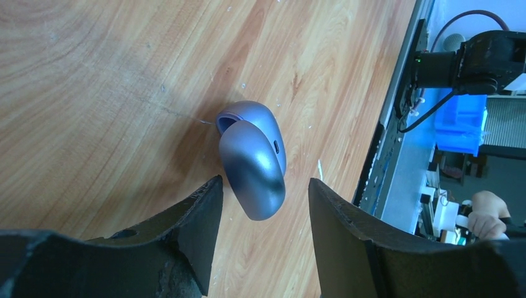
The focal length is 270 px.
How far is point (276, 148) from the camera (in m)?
0.163
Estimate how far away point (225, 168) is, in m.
0.133
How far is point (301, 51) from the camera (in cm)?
21.9
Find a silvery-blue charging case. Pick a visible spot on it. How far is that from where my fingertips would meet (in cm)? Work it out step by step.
Where the fingertips would meet: at (265, 183), depth ≈ 14.9 cm
Silvery-blue charging case: at (250, 142), depth ≈ 12.8 cm
Forward = object depth - fingertip depth = 12.8 - 14.9 = -2.1 cm
Right of the fingertips ≈ -0.7 cm
Down from the fingertips ≈ -2.2 cm
Total distance = √(forward² + right² + down²) = √((-2.1)² + (-0.7)² + (-2.2)²) = 3.1 cm
